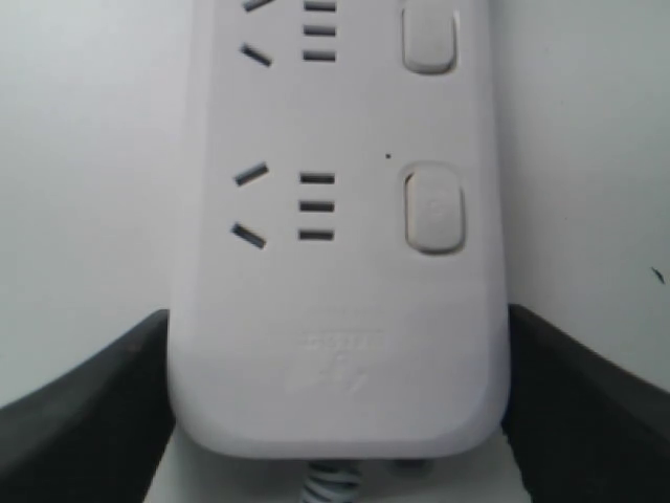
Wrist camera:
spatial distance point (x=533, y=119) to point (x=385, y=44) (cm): 5.5
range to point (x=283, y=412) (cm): 10.0
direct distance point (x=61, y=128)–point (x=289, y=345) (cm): 9.0
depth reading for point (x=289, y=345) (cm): 10.2
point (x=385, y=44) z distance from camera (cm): 11.9
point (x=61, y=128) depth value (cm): 14.0
